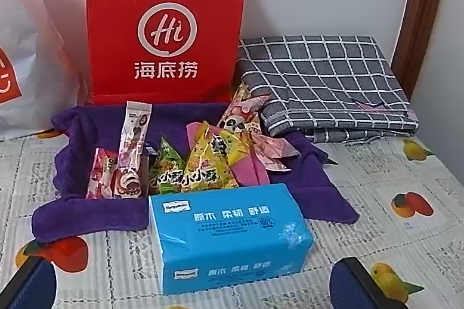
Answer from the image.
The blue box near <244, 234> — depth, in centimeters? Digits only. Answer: 34.4
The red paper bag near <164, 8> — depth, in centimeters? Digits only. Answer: 48.0
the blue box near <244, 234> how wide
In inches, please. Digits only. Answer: 3.9
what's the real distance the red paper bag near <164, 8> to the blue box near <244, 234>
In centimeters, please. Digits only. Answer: 32.6
